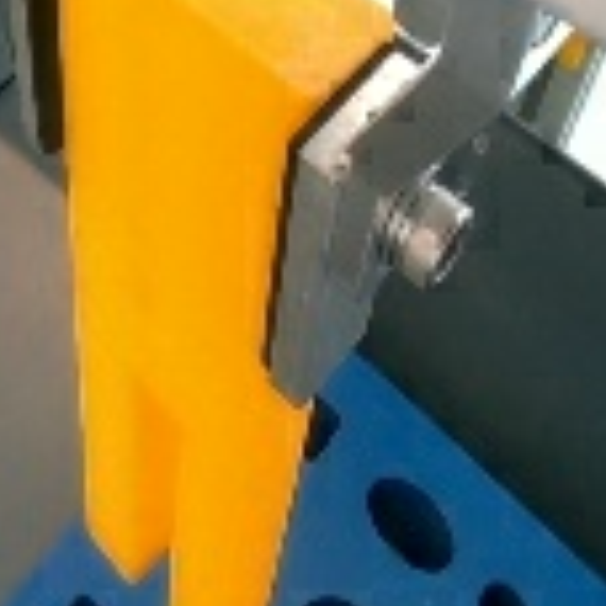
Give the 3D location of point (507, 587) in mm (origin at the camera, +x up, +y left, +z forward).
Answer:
(-102, -95, 410)

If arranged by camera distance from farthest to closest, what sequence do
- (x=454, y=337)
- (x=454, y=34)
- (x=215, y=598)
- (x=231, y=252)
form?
1. (x=454, y=337)
2. (x=215, y=598)
3. (x=231, y=252)
4. (x=454, y=34)

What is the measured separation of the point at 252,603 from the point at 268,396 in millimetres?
70

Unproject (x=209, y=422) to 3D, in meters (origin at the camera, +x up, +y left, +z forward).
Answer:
(-0.018, 0.018, 0.162)

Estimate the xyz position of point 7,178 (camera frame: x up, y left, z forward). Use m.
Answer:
(0.064, 0.197, 0.535)

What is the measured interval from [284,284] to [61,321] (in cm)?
39.5

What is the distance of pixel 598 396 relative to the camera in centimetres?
43.4

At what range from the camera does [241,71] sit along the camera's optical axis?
0.116m

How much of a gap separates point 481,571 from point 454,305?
10.8cm

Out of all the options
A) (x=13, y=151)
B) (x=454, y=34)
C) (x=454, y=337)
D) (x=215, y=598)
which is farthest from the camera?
(x=13, y=151)

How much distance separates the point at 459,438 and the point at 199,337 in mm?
352

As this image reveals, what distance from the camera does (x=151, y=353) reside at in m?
0.166

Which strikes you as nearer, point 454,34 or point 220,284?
point 454,34

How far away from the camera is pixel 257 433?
0.158 m

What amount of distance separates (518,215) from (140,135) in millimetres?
317

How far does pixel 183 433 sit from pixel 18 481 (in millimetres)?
303

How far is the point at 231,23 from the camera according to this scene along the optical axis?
4.56 inches

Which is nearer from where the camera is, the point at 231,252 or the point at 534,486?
the point at 231,252

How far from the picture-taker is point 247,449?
16.1 cm

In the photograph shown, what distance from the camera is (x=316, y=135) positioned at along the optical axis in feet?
0.361

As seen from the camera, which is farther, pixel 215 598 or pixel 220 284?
pixel 215 598

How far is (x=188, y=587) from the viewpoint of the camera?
203 mm

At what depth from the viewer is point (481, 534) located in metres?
0.420
